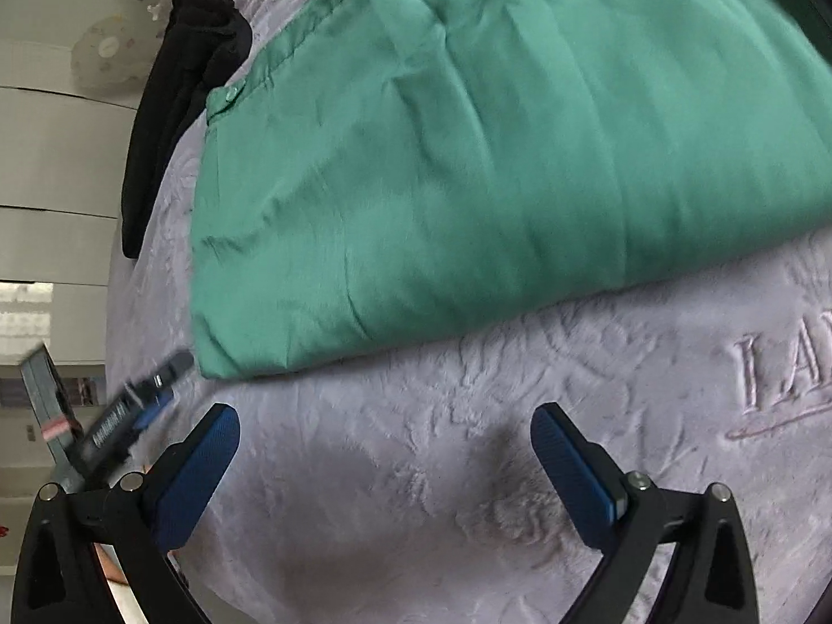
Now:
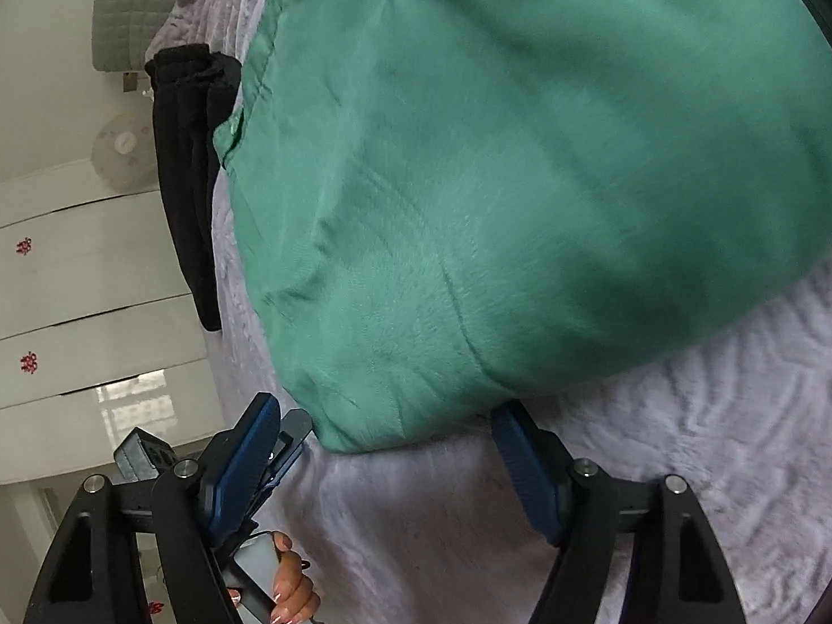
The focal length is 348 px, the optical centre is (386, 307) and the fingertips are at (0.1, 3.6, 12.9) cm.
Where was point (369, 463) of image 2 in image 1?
[245, 391]
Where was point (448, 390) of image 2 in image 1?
[330, 330]
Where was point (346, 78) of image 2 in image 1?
[332, 112]
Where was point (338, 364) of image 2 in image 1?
[248, 304]
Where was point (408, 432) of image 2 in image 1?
[290, 362]
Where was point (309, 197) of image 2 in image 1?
[269, 178]
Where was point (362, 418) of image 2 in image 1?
[253, 348]
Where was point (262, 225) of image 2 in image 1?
[223, 183]
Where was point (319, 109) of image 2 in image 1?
[303, 121]
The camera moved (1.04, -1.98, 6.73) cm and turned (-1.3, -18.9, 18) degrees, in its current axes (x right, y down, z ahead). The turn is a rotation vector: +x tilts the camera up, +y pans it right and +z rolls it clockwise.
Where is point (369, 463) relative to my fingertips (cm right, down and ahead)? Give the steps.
Same point in image 1: (245, 391)
Lens distortion: small
With the camera's turn undone = (245, 391) rotated by (1.3, 18.9, -18) degrees = (394, 398)
Disparity in y = 398 - 463 = -65 px
Pixels from centre = 398 - 307 = 91 px
Depth = (focal length · move down - pixels from centre · move ahead) / disparity = (348 · (-1.98) - 91 · 6.73) / (-65) = (-689.04 - 612.43) / (-65) = -1301.47 / (-65) = 20.0 cm
Right of the camera ≈ -1.1 cm
Down from the camera ≈ 9.7 cm
Offset = (right, down, depth) - fingertips = (-1.1, 9.7, 20.0) - (0.1, 3.6, 12.9) = (-1.2, 6.1, 7.1) cm
Between the fingers? no
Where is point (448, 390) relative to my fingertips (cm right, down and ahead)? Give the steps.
Same point in image 1: (330, 330)
Lens distortion: small
With the camera's turn undone = (330, 330) rotated by (1.3, 18.9, -18) degrees = (453, 320)
Disparity in y = 320 - 390 = -70 px
Pixels from centre = 320 - 307 = 13 px
Depth = (focal length · move down - pixels from centre · move ahead) / disparity = (348 · (-1.98) - 13 · 6.73) / (-70) = (-689.04 - 87.49) / (-70) = -776.53 / (-70) = 11.1 cm
Right of the camera = (x - centre x) · depth / focal length = (448 - 386) · 11.1 / 348 = 2.0 cm
Down from the camera = (y - centre y) · depth / focal length = (390 - 307) · 11.1 / 348 = 2.6 cm
Offset = (right, down, depth) - fingertips = (2.0, 2.6, 11.1) - (0.1, 3.6, 12.9) = (1.9, -1.0, -1.8) cm
Between the fingers? maybe
